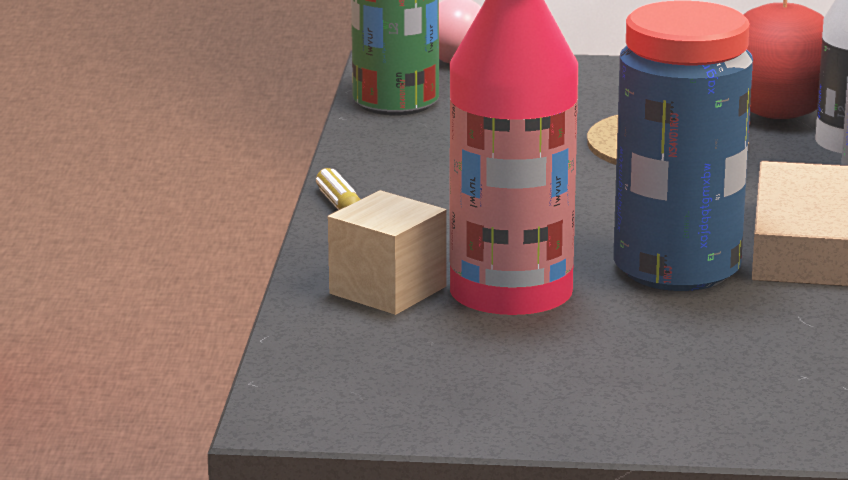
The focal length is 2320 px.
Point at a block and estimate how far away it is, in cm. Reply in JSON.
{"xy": [387, 251], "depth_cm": 113.5}
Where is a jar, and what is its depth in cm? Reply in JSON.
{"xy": [682, 144], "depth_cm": 113.2}
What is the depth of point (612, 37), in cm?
182.8
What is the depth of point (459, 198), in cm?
113.6
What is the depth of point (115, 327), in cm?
297.6
